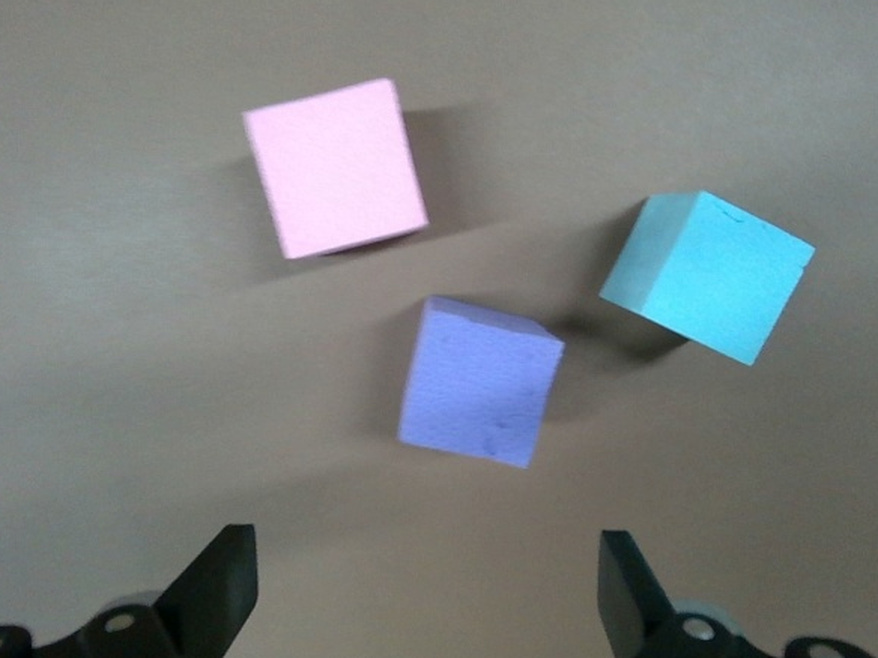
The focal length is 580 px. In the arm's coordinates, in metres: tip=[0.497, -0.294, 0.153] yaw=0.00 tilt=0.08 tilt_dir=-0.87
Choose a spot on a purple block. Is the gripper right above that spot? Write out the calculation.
Purple block: at (484, 362)
Where the gripper would land: (430, 449)
Gap right in the picture ≈ 0.024 m
Gap up in the picture ≈ 0.039 m
Picture right, in the arm's axes = (cos(yaw), sin(yaw)) = (cos(0.00), sin(0.00)) = (1.000, 0.000)
Picture up, in the arm's axes = (-sin(yaw), cos(yaw)) = (0.000, 1.000)
Move = gap right × picture right + gap up × picture up = 0.024 × (1.000, 0.000) + 0.039 × (0.000, 1.000) = (0.024, 0.039) m
Goal = tip + move = (0.497, -0.294) + (0.024, 0.039) = (0.521, -0.255) m
Length of the move = √(0.024² + 0.039²) = 0.046 m
Lined up (within 0.02 m)? 0.046 ≥ 0.02, so no
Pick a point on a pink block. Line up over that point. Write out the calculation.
Pink block: at (331, 152)
Where the gripper would land: (430, 449)
Gap right in the picture ≈ -0.036 m
Gap up in the picture ≈ 0.126 m
Picture right, in the arm's axes = (cos(yaw), sin(yaw)) = (cos(0.00), sin(0.00)) = (1.000, 0.000)
Picture up, in the arm's axes = (-sin(yaw), cos(yaw)) = (0.000, 1.000)
Move = gap right × picture right + gap up × picture up = -0.036 × (1.000, 0.000) + 0.126 × (0.000, 1.000) = (-0.036, 0.126) m
Goal = tip + move = (0.497, -0.294) + (-0.036, 0.126) = (0.461, -0.168) m
Length of the move = √((-0.036)² + 0.126²) = 0.131 m
Lined up before moving (within 0.02 m)? 0.131 ≥ 0.02, so no
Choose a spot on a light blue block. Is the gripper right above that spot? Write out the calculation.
Light blue block: at (702, 268)
Where the gripper would land: (430, 449)
Gap right in the picture ≈ 0.119 m
Gap up in the picture ≈ 0.077 m
Picture right, in the arm's axes = (cos(yaw), sin(yaw)) = (cos(0.00), sin(0.00)) = (1.000, 0.000)
Picture up, in the arm's axes = (-sin(yaw), cos(yaw)) = (0.000, 1.000)
Move = gap right × picture right + gap up × picture up = 0.119 × (1.000, 0.000) + 0.077 × (0.000, 1.000) = (0.119, 0.077) m
Goal = tip + move = (0.497, -0.294) + (0.119, 0.077) = (0.616, -0.217) m
Length of the move = √(0.119² + 0.077²) = 0.142 m
Lined up (within 0.02 m)? 0.142 ≥ 0.02, so no
